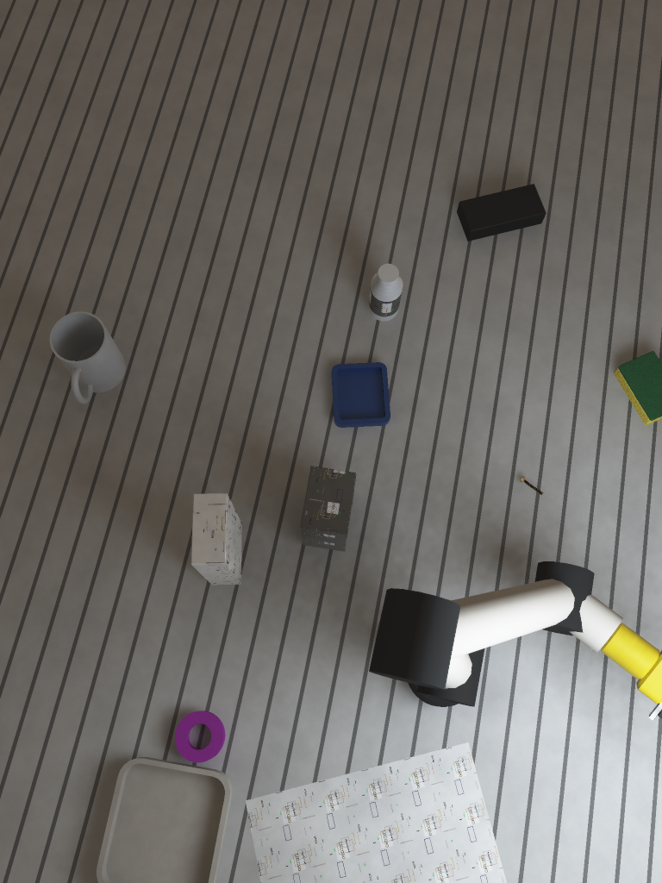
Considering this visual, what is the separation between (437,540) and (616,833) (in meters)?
0.43

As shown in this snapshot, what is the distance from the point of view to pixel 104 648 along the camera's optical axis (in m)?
1.08

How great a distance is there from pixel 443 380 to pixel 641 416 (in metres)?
0.29

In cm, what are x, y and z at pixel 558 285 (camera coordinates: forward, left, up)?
(125.1, -35.6, 24.3)

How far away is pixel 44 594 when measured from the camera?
1102 millimetres

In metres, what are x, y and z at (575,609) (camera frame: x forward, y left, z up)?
(0.960, -0.293, -0.201)

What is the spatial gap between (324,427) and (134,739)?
0.50m

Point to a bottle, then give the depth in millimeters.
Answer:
(385, 292), 1154 millimeters

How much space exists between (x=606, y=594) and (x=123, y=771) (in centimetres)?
68.0

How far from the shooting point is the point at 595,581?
1111mm

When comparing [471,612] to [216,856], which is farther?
[216,856]

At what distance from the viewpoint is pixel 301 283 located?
1.25 meters

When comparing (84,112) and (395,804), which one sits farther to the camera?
(84,112)

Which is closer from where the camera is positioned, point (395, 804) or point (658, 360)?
point (395, 804)

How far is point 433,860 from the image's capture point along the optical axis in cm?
100.4

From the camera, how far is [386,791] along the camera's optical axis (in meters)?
1.03

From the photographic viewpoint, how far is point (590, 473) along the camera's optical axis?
1.16 meters

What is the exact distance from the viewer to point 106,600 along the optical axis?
3.610 feet
